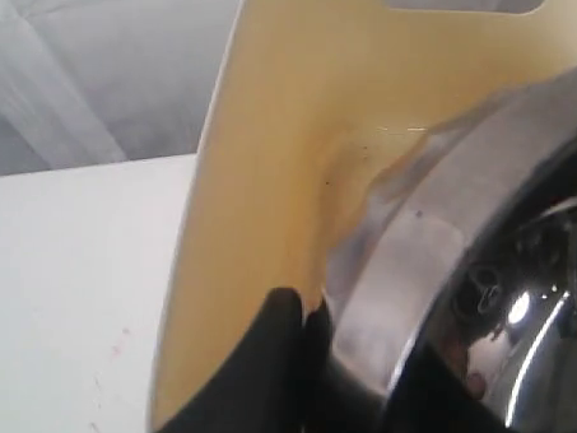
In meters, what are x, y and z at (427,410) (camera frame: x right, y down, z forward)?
(0.017, 0.024, 0.078)

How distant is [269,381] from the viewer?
8.6cm

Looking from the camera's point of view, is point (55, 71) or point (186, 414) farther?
point (55, 71)

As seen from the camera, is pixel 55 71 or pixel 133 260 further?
pixel 55 71

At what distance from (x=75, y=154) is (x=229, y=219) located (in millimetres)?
320

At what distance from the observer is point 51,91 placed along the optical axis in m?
0.432

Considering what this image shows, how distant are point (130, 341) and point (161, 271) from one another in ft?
0.127

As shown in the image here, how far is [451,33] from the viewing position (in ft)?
0.983

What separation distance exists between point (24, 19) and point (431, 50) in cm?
23.8

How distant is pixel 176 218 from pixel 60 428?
11.7 cm

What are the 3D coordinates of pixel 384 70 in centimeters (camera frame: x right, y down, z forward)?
(5.0, -7.7, 32.4)

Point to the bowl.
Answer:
(554, 274)

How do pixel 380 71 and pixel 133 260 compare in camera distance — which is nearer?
pixel 380 71

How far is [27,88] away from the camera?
16.84 inches

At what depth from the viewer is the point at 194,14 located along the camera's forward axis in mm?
379

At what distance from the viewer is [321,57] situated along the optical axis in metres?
0.303

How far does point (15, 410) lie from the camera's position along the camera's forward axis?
1.048ft

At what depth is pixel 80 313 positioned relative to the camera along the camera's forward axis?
33.9 cm
